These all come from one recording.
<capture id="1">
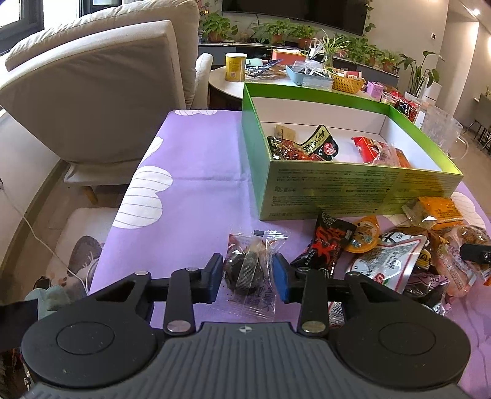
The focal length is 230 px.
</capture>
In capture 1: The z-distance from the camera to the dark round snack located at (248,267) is 14 centimeters.
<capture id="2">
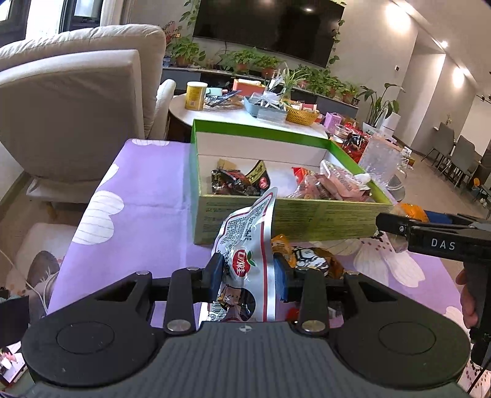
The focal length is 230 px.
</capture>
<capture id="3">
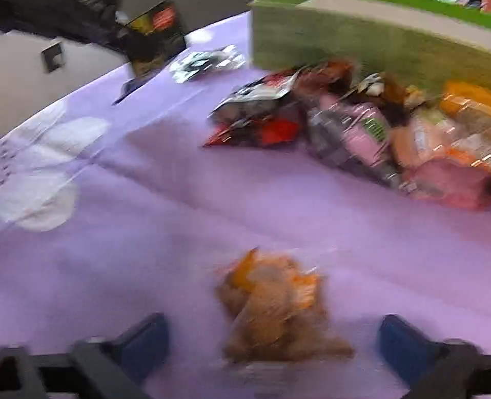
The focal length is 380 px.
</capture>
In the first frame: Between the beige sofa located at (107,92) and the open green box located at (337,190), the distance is 53 centimeters.
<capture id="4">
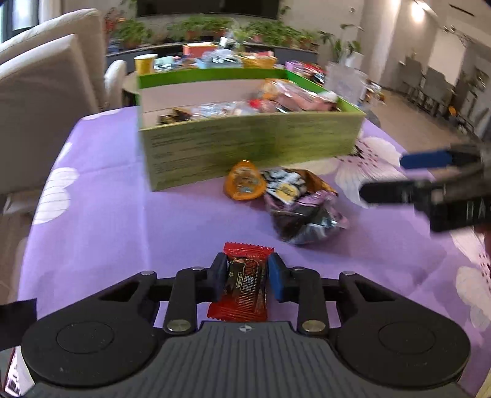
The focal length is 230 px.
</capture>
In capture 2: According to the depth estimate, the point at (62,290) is 15 centimeters from the camera.
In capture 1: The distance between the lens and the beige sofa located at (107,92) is 42 centimeters.
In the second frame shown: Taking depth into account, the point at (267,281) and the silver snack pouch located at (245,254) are 2 centimeters apart.
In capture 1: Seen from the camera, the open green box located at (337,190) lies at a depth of 19 centimeters.
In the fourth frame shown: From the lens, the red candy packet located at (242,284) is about 14 centimeters away.
